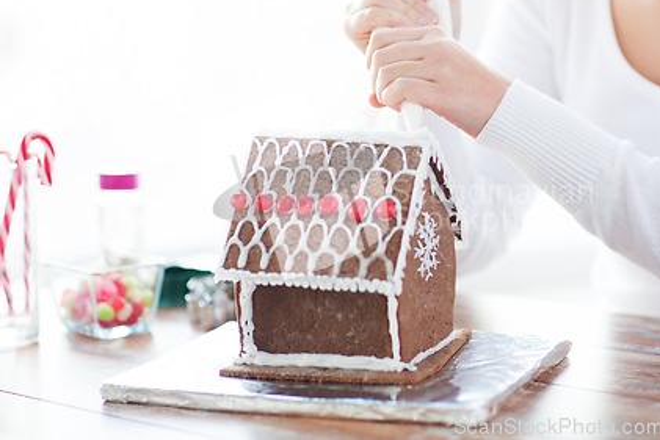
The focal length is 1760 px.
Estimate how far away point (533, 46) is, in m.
1.747
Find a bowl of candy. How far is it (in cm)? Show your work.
Location: (105, 296)
Opposite edges: (52, 295), (157, 299)
Span in pixels = √((157 - 52)² + (299 - 295)²) = 105 px
Physical span ≈ 8.6 cm
Depth = focal length · physical span / span in pixels = 1760 · 8.6 / 105 = 144.2 cm
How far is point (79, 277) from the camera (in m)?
1.450
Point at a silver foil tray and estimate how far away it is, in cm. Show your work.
Location: (355, 403)
Opposite edges: (101, 389), (566, 351)
Span in pixels = √((566 - 101)² + (389 - 351)²) = 467 px
Physical span ≈ 32.7 cm
Depth = focal length · physical span / span in pixels = 1760 · 32.7 / 467 = 123.2 cm
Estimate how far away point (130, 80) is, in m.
1.793
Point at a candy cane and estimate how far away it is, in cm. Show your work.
Location: (25, 194)
Opposite edges: (25, 310), (38, 133)
Span in pixels = √((38 - 25)² + (310 - 133)²) = 177 px
Physical span ≈ 14.4 cm
Depth = focal length · physical span / span in pixels = 1760 · 14.4 / 177 = 143.2 cm
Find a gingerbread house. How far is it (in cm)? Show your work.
Location: (342, 252)
Opposite edges: (314, 365), (373, 133)
Span in pixels = √((373 - 314)² + (365 - 133)²) = 239 px
Physical span ≈ 17.0 cm
Depth = focal length · physical span / span in pixels = 1760 · 17.0 / 239 = 125.2 cm
